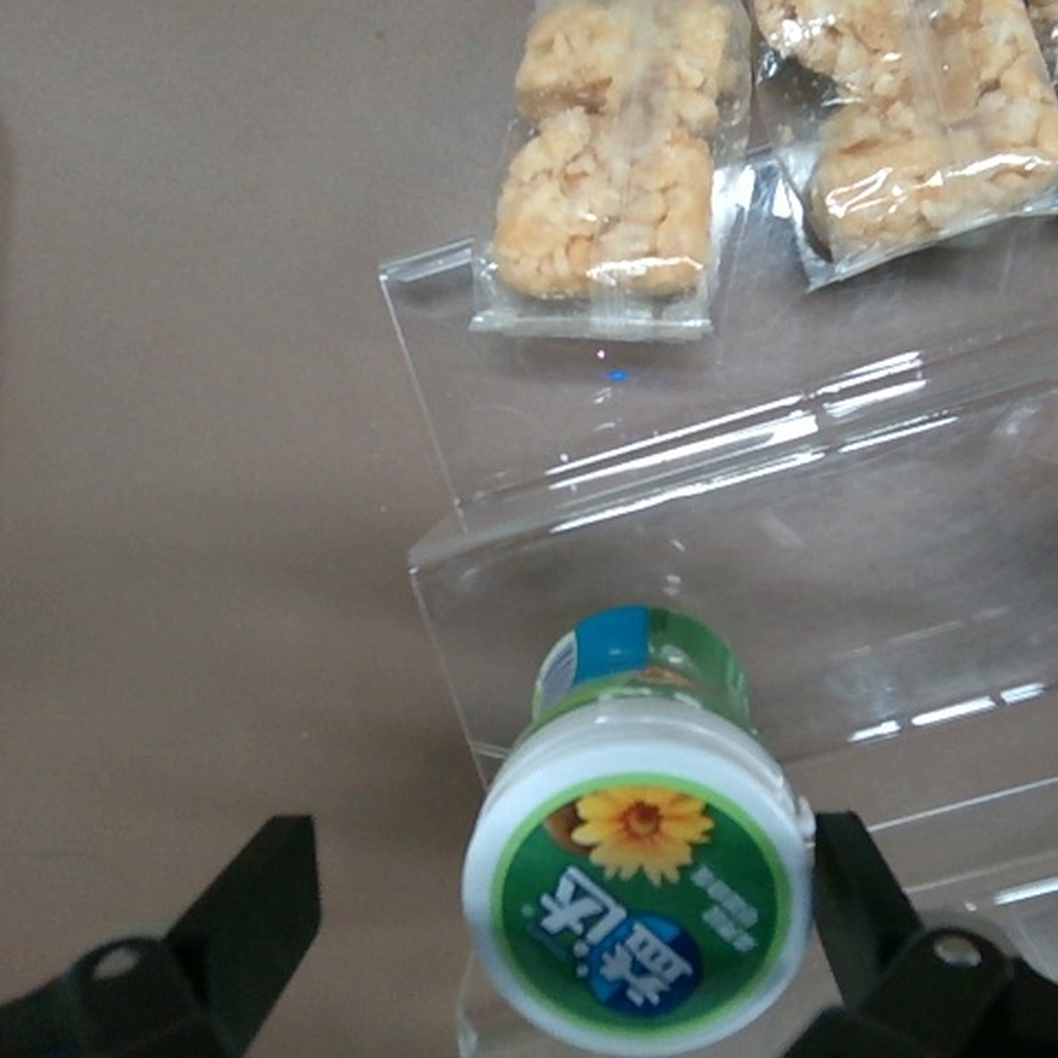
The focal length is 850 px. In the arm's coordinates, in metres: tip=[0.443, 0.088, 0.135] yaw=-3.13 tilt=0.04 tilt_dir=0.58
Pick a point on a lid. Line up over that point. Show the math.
Lid: at (640, 904)
Where the gripper would land: (573, 822)
Offset right in the image ≈ 0.012 m
Offset up in the image ≈ 0.000 m
Image right, in the arm's axes = (cos(yaw), sin(yaw)) = (cos(-3.13), sin(-3.13)) = (-1.000, -0.012)
Image up, in the arm's axes = (-sin(yaw), cos(yaw)) = (0.012, -1.000)
Move = offset right × image right + offset up × image up = 0.012 × (-1.000, -0.012) + 0.000 × (0.012, -1.000) = (-0.012, 0.000) m
New position = tip + move = (0.443, 0.088) + (-0.012, 0.000) = (0.431, 0.088) m
Distance to move = √((-0.012)² + 0.000²) = 0.012 m
Already lined up (within 0.02 m)? 0.012 < 0.02, so yes
